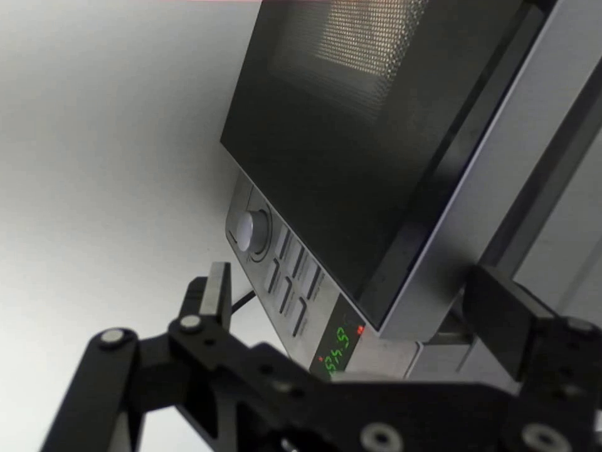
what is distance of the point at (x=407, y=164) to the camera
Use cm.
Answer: 16.7 cm
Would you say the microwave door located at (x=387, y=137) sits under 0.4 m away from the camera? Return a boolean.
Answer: True
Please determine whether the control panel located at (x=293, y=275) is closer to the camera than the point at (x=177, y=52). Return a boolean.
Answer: True
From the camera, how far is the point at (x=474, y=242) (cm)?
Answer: 15.7 cm
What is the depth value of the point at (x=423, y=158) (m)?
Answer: 0.160 m
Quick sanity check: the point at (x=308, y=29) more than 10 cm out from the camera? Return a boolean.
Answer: True
